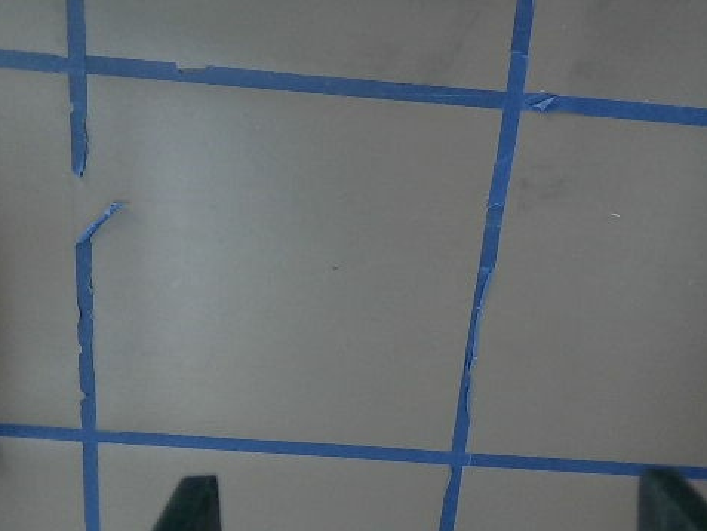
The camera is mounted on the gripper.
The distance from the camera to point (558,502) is 47.5 centimetres.
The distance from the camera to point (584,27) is 36.9 centimetres.
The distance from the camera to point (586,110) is 38.5 centimetres.
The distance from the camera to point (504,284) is 42.0 centimetres.
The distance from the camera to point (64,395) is 44.6 centimetres.
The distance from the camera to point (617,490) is 47.2 centimetres.
